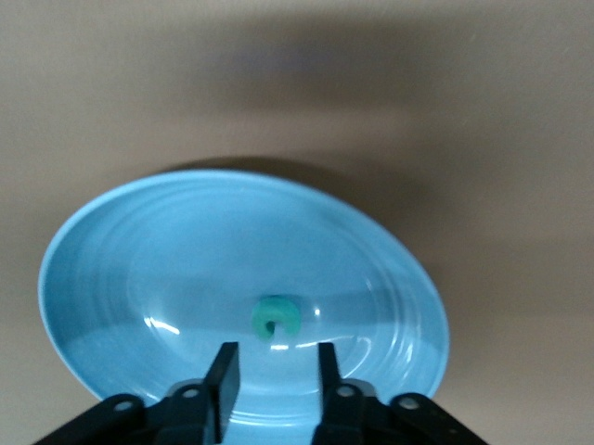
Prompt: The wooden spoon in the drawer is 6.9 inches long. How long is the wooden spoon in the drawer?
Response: The wooden spoon in the drawer is 6.9 inches long.

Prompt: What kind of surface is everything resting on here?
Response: It is a plain, smooth-looking beige or tan surface.

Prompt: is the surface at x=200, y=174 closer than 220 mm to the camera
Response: Yes.

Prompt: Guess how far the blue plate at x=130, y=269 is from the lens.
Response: 178 mm.

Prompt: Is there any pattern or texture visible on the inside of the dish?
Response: Yes, faint concentric rings run around its glossy inner surface.

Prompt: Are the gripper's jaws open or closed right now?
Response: The gripper is open, with a clear gap between its two black fingers.

